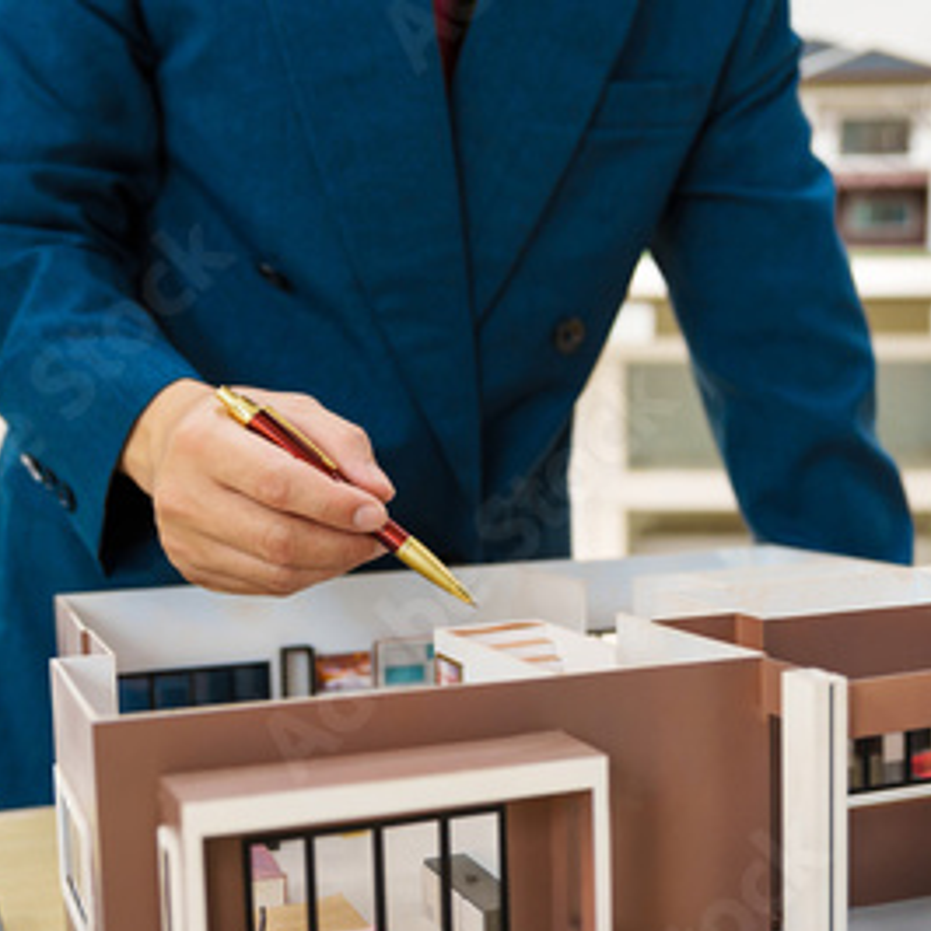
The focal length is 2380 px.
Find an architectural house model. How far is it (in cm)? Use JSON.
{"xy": [880, 145], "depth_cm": 219.4}
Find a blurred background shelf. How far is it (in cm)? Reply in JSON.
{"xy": [918, 414], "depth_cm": 228.3}
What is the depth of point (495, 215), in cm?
119.4
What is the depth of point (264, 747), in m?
0.83
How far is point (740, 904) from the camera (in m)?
0.90
